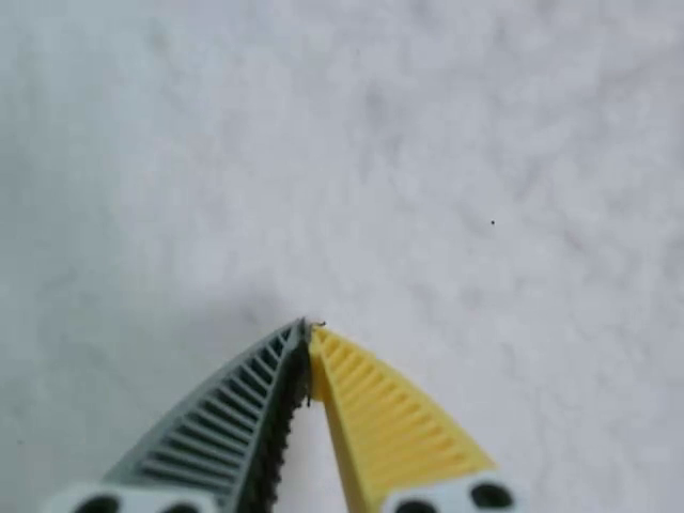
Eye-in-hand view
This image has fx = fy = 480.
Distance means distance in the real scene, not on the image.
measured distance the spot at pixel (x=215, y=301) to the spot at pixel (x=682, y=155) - 13.6 cm
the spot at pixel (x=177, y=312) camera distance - 13.3 cm
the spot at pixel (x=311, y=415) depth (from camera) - 13.0 cm
